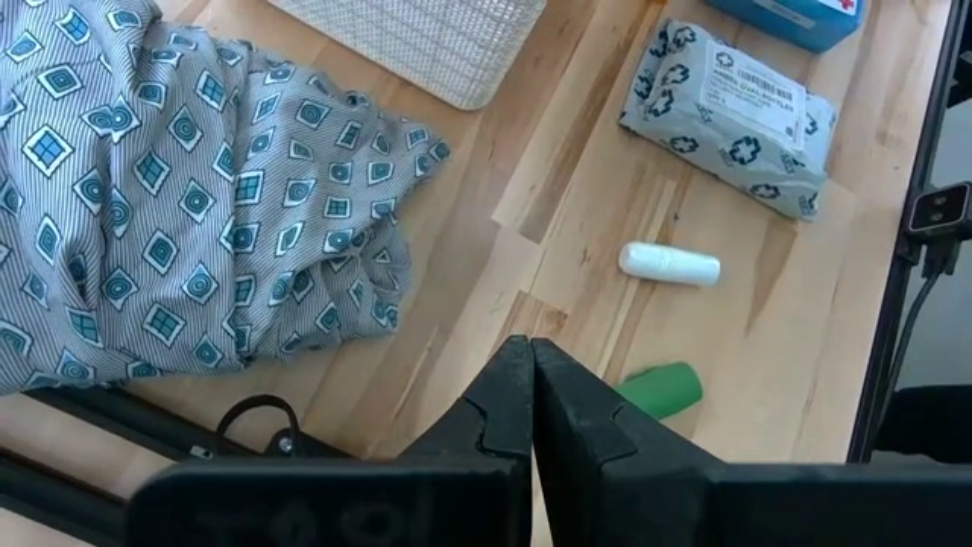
Suppose the photo is turned upside down. Does the white tube end up nearer the bottom than the wipes pack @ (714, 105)?
no
Suppose the photo is turned upside down. Does the white tube end up nearer the bottom than the wipes pack?
no
Where would you grab the wipes pack, its left or right side, to pull it in toward the middle of the image?
left
Suppose the wipes pack is slid to the left in the camera's view while the gripper stays still. Relative to the gripper, is the wipes pack moving away from it or toward it?
toward it
Suppose the picture were reflected as in a mirror. Where would the gripper sit relative to the white tube, left or right?
right
